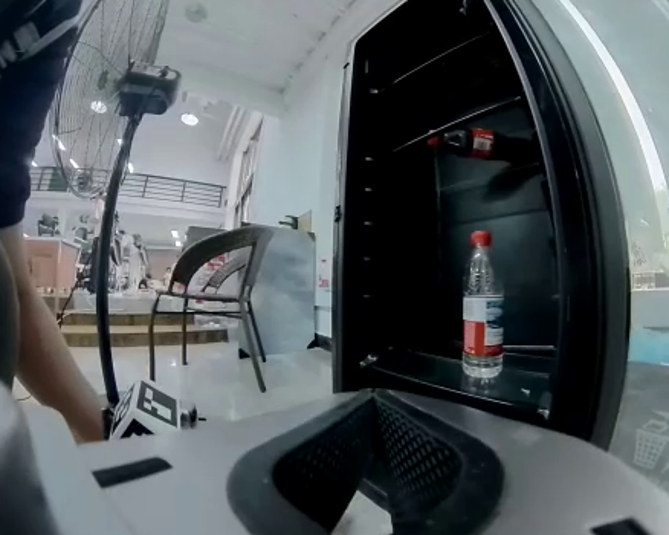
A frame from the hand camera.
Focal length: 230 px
Question: In this image, which is closer: the surface at column 443, row 384 or the surface at column 280, row 190?
Answer: surface at column 443, row 384

Question: How far away from the viewer does the surface at column 468, row 176 sit (metres)? Round it.
Answer: 0.5

Question: Looking at this photo, what's the depth of the surface at column 214, row 329 (metres)? Round it.
Answer: 1.8

Question: Guess how far the surface at column 167, row 220 is from the lens. I need it in metres. Round it.
Answer: 6.9

Question: If I drew a straight line from the surface at column 214, row 329 to the surface at column 468, row 176, how long would it be (metres)? Round it.
Answer: 2.0

Question: Find the depth of the surface at column 180, row 164. I need it in metres. Round it.
Answer: 6.9

Question: At what distance from the camera does the surface at column 283, row 126 appear (metres)? Round it.
Answer: 2.8

Question: how far the surface at column 167, row 220 from the surface at column 280, row 190
I need it in metres. Round it.
Answer: 6.6

